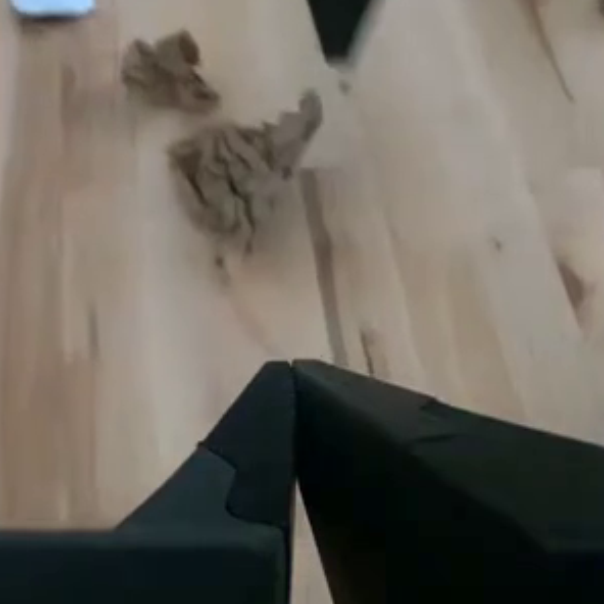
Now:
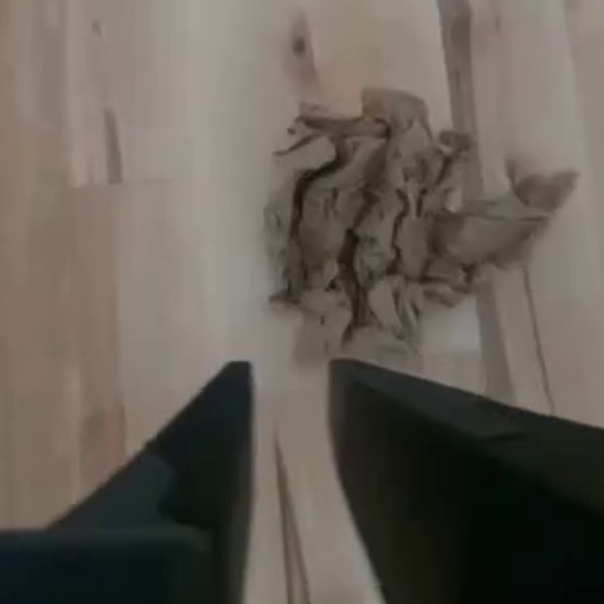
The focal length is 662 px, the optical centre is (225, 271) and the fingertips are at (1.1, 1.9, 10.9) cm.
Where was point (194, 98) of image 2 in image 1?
[150, 299]
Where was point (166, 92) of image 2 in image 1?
[130, 295]
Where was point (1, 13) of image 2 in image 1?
[18, 244]
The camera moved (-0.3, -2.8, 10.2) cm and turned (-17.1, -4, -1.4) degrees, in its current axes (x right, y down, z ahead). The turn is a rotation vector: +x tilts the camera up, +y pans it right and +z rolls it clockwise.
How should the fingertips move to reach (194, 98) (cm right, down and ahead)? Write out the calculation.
Match in image 1: (150, 299)
Lens distortion: small
Without the rotation = (150, 299) rotated by (17.1, 4, 1.4) degrees = (197, 97)
Disparity in x = 197 − 194 = 3 px, too small to triangulate
Depth ≈ 23.3 cm
Right of the camera = (x − centre x) × depth ÷ focal length = (194 − 225) × 23.3 ÷ 662 = -1.1 cm
Down from the camera = (y − centre y) × depth ÷ focal length = (98 − 271) × 23.3 ÷ 662 = -6.1 cm
Offset = (right, down, depth) − fingertips = (-1.1, -6.1, 23.3) − (1.1, 1.9, 10.9) = (-2.2, -8.0, 12.4) cm
Is that point where the fingertips would close? no
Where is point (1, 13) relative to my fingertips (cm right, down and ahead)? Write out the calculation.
Match in image 1: (18, 244)
Lens distortion: small
Without the rotation = (18, 244) rotated by (17.1, 4, 1.4) degrees = (61, 35)
Disparity in x = 61 − 1 = 60 px
Pixels from centre = 61 − 225 = -164 px
Depth = (focal length × move right − pixels from centre × move ahead) ÷ disparity = (662 × (-0.3) − (-164) × 10.2) ÷ 60 = (-198.6 − (-1672.8)) ÷ 60 = 1474.2 ÷ 60 = 24.6 cm
Right of the camera = (x − centre x) × depth ÷ focal length = (1 − 225) × 24.6 ÷ 662 = -8.3 cm
Down from the camera = (y − centre y) × depth ÷ focal length = (13 − 271) × 24.6 ÷ 662 = -9.6 cm
Offset = (right, down, depth) − fingertips = (-8.3, -9.6, 24.6) − (1.1, 1.9, 10.9) = (-9.4, -11.5, 13.7) cm
Is that point where the fingertips would close? no
